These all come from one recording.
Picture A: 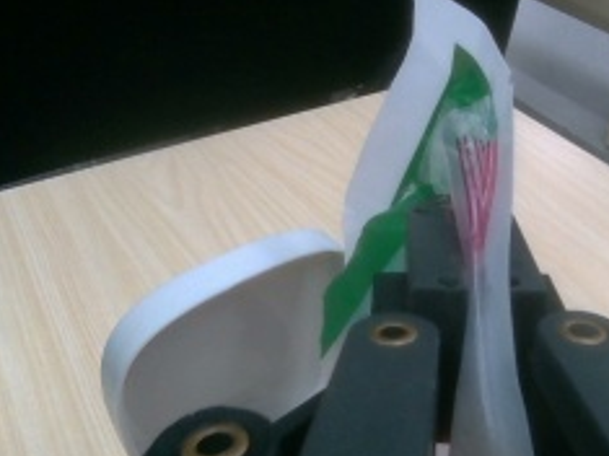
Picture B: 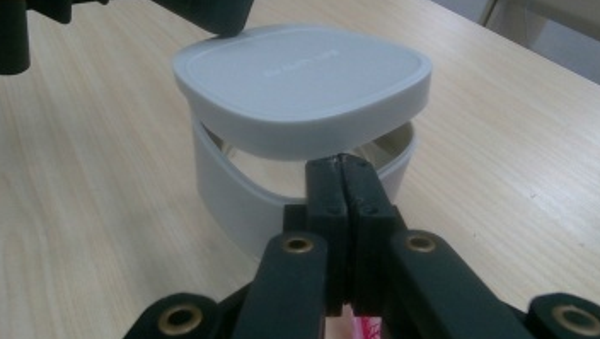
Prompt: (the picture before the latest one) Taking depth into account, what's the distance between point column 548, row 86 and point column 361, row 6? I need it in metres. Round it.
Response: ~1.47 m

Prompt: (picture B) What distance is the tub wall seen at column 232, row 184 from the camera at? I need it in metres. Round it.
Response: The camera is 0.11 m from the tub wall seen at column 232, row 184.

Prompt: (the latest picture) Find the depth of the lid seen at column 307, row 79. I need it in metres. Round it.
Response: Roughly 0.12 m from the viewpoint.

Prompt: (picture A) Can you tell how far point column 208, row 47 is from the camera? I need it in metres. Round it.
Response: I'd say 0.69 m.

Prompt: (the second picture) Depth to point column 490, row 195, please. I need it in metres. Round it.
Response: About 0.27 m from the camera.

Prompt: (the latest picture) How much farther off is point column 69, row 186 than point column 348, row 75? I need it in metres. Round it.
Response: About 0.11 m.

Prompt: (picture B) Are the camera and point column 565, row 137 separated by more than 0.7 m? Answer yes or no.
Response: No.

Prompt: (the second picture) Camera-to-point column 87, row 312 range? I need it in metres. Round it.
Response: Roughly 0.18 m.

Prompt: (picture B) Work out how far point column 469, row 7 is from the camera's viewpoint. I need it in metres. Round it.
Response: It's roughly 1.93 m from the lens.

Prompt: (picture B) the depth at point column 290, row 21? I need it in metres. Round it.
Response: Somewhere near 0.43 m.

